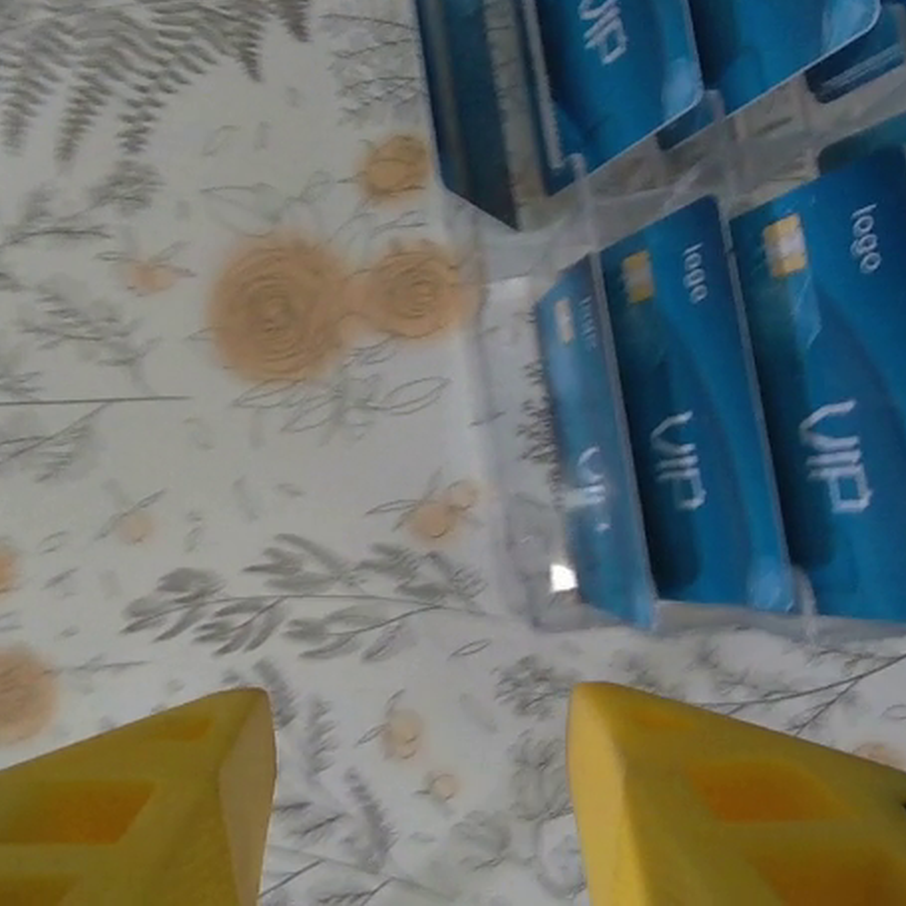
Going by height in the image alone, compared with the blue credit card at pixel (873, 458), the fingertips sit lower.
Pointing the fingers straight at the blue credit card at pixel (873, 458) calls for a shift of 85 millimetres right and 6 millimetres up.
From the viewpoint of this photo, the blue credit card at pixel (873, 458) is 143 millimetres away.
